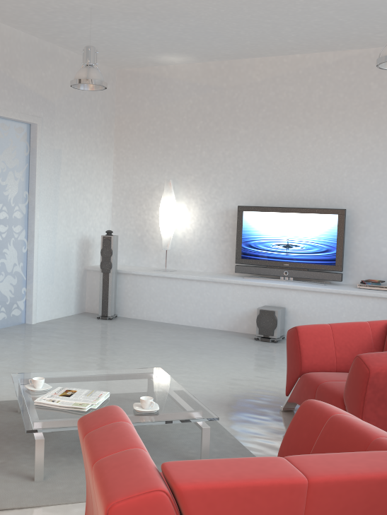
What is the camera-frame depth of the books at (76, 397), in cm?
383.1
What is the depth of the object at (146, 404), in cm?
371.7
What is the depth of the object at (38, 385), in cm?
404.7
